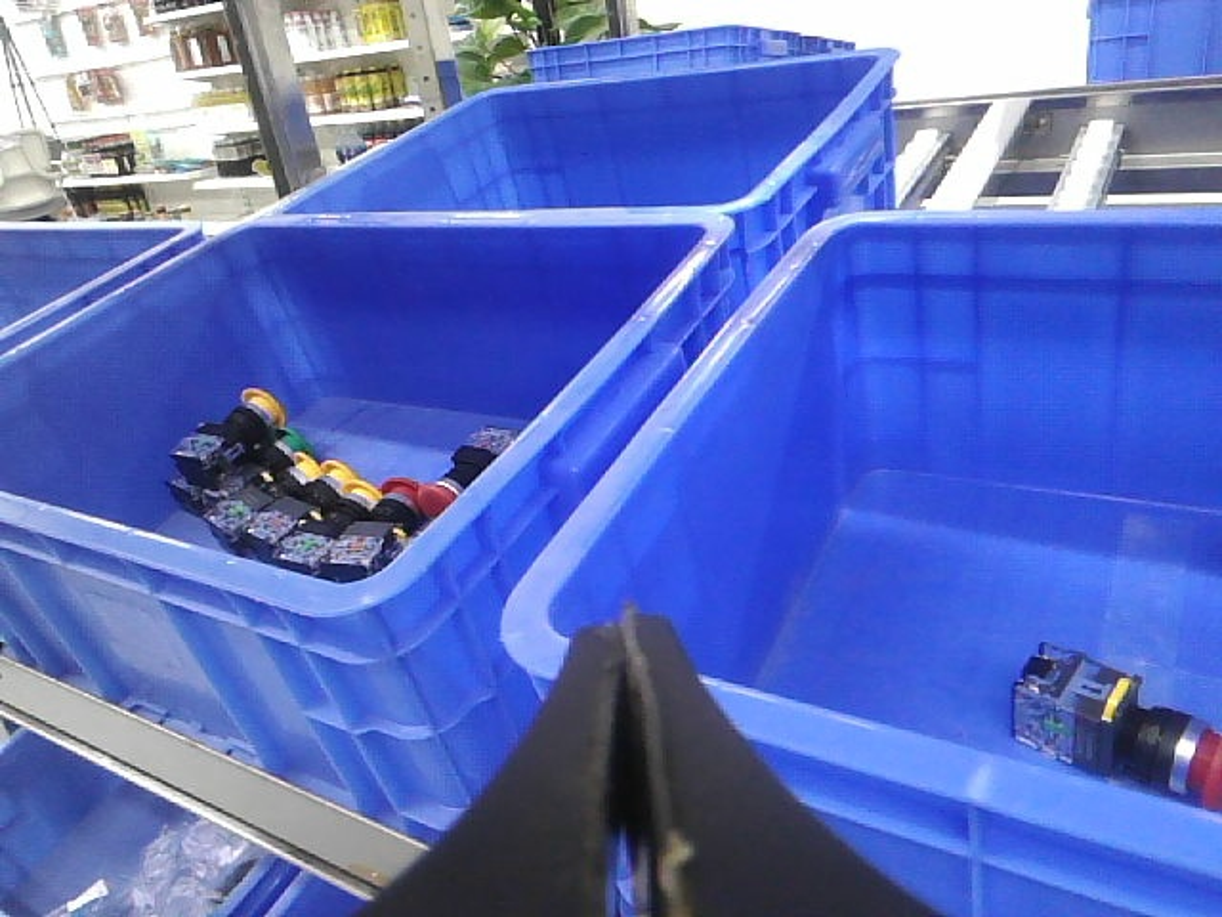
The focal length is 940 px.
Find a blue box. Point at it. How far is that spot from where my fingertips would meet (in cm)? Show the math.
Where the fingertips would meet: pixel (629, 694), depth: about 11.7 cm
Blue box: pixel (401, 333), depth: about 70.5 cm
Ahead = object depth - fingertip depth = 70.5 - 11.7 = 58.8 cm
Right of the fingertips: about -15.5 cm
Down from the fingertips: about -10.9 cm
Distance = sqrt(ahead^2 + right^2 + down^2) = sqrt(58.8^2 + (-15.5)^2 + (-10.9)^2) = 61.8 cm
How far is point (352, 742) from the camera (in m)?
0.398
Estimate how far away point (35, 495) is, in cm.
61.9
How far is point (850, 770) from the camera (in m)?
0.228
